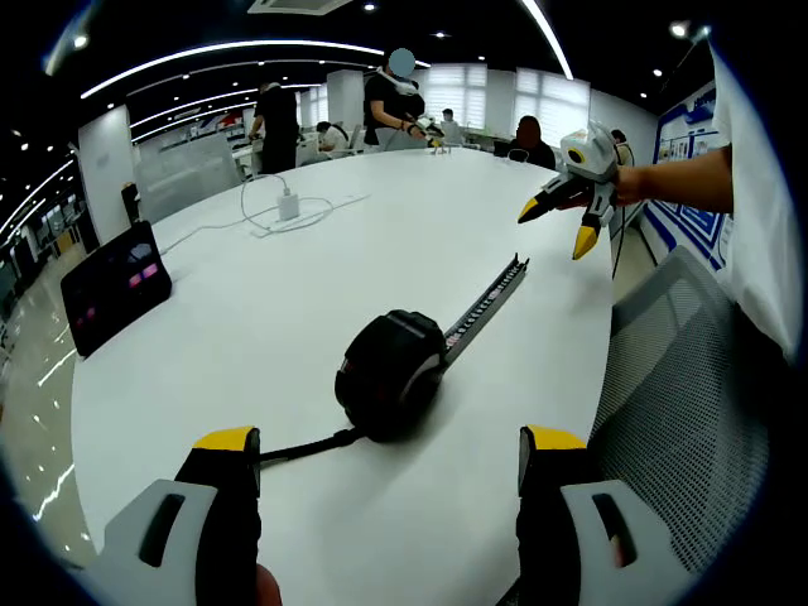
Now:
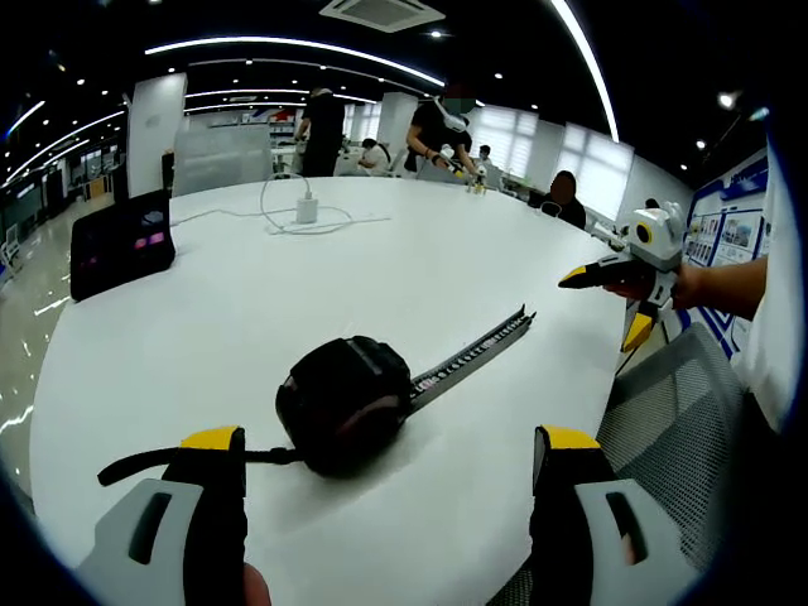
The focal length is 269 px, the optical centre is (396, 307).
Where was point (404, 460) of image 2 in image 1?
[449, 414]
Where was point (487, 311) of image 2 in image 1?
[484, 265]
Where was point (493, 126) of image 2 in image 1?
[442, 84]
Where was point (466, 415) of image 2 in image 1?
[491, 362]
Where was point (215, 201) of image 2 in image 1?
[191, 220]
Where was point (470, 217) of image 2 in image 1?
[443, 179]
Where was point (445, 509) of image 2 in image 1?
[496, 446]
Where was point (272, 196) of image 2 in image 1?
[251, 199]
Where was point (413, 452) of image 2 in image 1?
[454, 406]
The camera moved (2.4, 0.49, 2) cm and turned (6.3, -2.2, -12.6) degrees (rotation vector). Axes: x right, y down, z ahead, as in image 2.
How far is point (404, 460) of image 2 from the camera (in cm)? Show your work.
In image 1: (449, 414)
Lens distortion: too large to triangulate
Depth by eye ≈ 17.6 cm
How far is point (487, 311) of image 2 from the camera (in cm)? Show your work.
In image 1: (484, 265)
Lens distortion: small
With the camera's turn undone = (484, 265) rotated by (-6.3, 2.2, 12.6) degrees = (499, 316)
Disparity in x = 499 - 487 = 12 px
Pixels from centre = 499 - 396 = 103 px
Depth = (focal length · move right - pixels from centre · move ahead) / disparity = (269 · 2.4 - 103 · 2) / 12 = (645.6 - 206) / 12 = 439.6 / 12 = 36.6 cm
